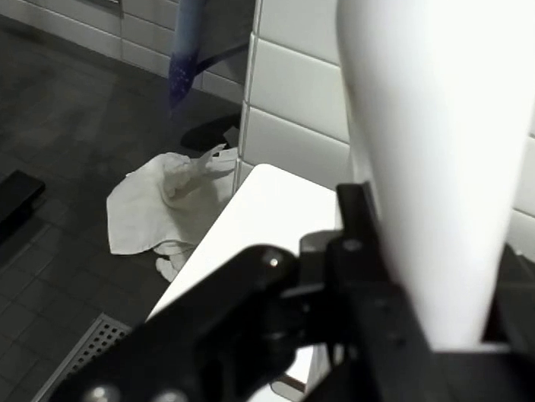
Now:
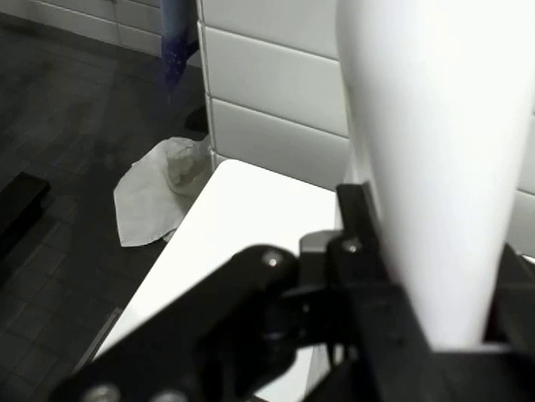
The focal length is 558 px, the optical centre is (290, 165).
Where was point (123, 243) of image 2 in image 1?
[113, 250]
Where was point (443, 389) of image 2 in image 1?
on the gripper
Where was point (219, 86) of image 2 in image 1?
[260, 96]
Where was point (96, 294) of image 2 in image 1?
[83, 298]
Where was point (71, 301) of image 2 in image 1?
[56, 303]
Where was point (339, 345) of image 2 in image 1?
on the gripper
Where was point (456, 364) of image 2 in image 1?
on the gripper
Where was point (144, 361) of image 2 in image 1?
on the gripper
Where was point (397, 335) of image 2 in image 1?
on the gripper
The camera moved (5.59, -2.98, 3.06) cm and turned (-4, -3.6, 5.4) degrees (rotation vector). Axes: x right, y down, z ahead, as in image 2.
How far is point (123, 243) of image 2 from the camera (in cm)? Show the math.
In image 1: (113, 250)
Lens distortion: small
Corrected for the turn = (113, 250) rotated by (4, 3.6, -5.4) degrees = (159, 224)
Parallax in x = 159 - 123 = 36 px
Pixels from centre = 159 - 290 = -131 px
Depth = (focal length * move right - pixels from centre * move ahead) / parallax = (558 * 5.59 - (-131) * 3.06) / 36 = (3119.22 - (-400.86)) / 36 = 3520.08 / 36 = 97.8 cm
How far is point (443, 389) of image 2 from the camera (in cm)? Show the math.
In image 1: it moves with the camera, so can't triangulate
Depth by eye: about 7.5 cm
